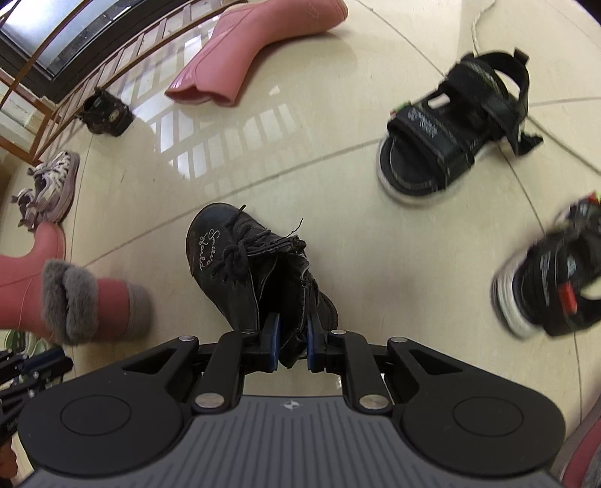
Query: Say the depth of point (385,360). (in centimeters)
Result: 8.3
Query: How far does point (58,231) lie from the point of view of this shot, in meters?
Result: 0.365
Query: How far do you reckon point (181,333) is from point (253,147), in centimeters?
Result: 21.3
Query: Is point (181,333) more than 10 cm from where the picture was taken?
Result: yes
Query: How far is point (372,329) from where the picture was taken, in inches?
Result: 8.2
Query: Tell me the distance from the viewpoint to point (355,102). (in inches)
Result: 10.8
